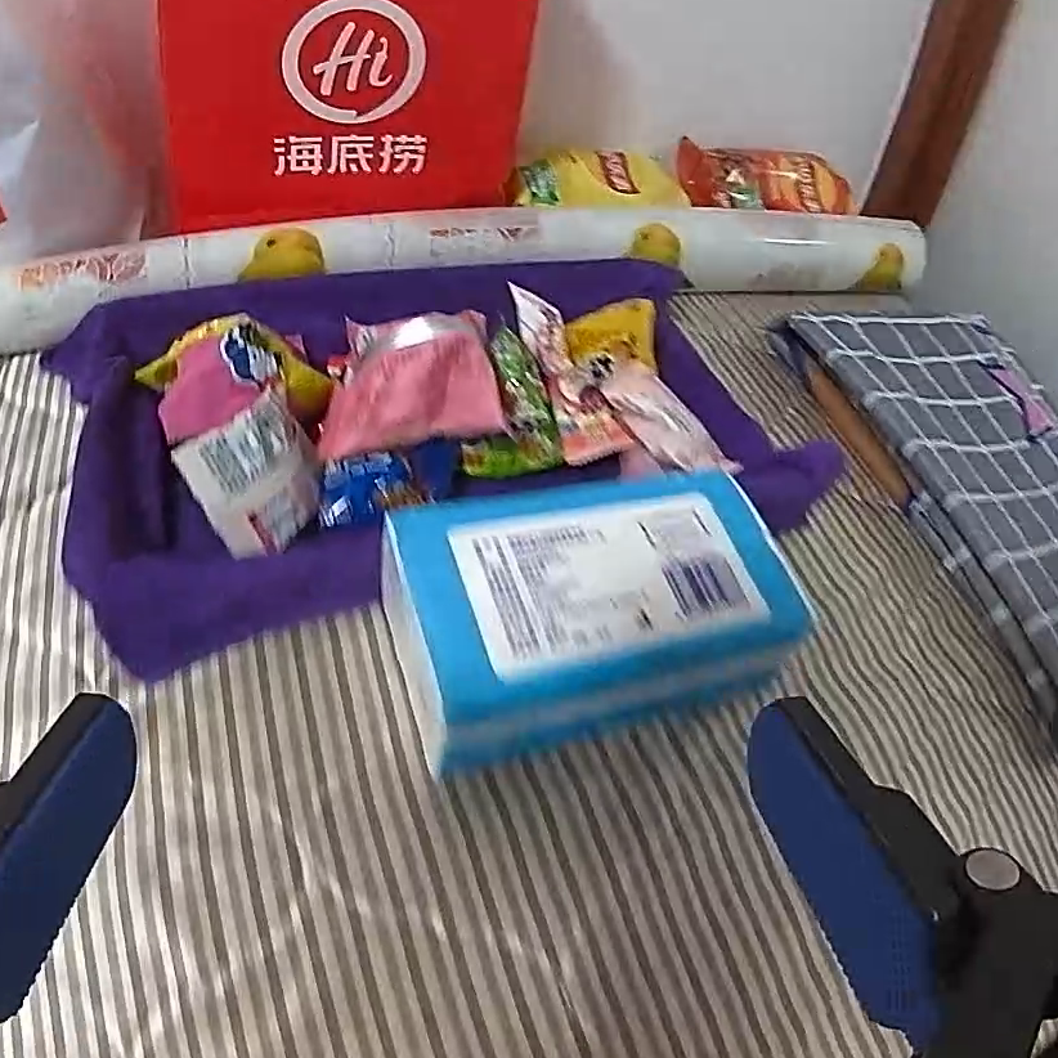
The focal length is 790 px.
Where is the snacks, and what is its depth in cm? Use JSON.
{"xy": [417, 413], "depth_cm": 35.5}
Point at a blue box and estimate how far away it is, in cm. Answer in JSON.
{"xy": [584, 593], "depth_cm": 28.2}
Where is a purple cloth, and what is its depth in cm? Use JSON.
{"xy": [198, 606], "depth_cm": 29.8}
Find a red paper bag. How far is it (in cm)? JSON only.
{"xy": [346, 40], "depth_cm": 40.6}
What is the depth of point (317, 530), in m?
0.36
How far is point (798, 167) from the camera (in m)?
0.62
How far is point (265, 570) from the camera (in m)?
0.31
